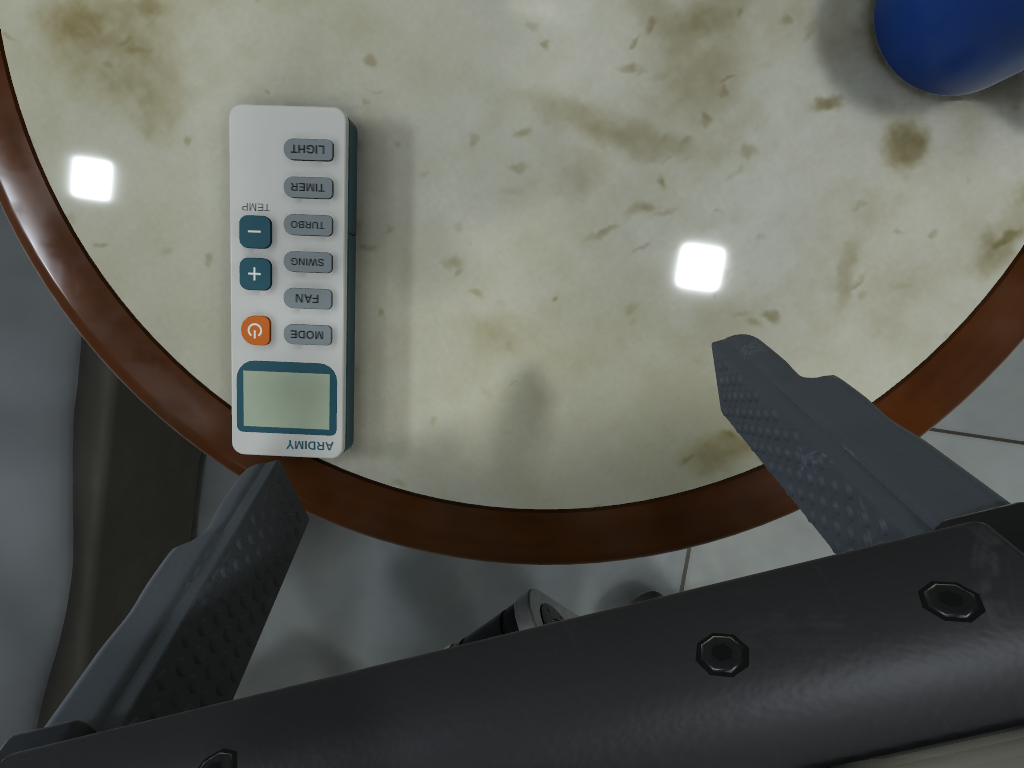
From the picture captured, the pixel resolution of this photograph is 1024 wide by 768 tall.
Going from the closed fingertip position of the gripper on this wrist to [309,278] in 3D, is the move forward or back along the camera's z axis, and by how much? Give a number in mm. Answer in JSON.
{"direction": "forward", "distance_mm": 130}

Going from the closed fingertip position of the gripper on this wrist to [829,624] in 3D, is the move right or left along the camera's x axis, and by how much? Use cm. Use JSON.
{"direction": "right", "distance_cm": 3.2}

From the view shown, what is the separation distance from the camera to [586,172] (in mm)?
291

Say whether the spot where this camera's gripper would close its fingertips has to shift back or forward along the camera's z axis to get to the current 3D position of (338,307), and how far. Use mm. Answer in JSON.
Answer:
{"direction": "forward", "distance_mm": 131}

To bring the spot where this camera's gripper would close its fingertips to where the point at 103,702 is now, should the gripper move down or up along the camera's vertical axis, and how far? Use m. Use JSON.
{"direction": "down", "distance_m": 0.035}

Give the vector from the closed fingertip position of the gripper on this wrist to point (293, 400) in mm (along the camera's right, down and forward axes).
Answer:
(-102, -5, 136)

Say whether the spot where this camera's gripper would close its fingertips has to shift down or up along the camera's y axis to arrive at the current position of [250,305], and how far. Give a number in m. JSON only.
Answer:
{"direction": "up", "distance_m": 0.050}

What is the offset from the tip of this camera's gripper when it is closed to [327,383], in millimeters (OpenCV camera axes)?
(-86, -13, 134)

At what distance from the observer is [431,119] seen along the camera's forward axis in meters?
0.291

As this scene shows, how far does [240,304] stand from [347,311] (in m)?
0.050

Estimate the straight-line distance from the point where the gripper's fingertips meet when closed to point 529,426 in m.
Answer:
0.154

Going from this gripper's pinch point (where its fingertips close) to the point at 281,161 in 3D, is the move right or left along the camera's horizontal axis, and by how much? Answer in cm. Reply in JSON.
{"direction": "left", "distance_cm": 10.4}

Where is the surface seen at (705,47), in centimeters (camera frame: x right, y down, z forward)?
(9.2, -16.0, 28.4)

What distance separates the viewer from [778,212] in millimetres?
290

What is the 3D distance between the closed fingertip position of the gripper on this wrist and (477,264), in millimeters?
163

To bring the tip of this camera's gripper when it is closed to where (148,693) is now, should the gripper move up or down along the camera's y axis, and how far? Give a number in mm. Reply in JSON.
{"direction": "down", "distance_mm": 35}

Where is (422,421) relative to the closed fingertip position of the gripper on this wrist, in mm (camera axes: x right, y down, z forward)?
(-43, 6, 154)

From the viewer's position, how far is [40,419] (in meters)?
0.548

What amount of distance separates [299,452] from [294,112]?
0.522 feet
